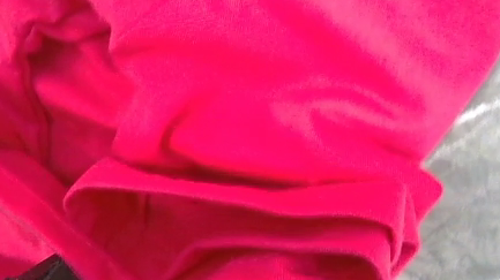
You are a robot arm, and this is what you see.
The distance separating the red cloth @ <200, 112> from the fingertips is 4.8 cm.
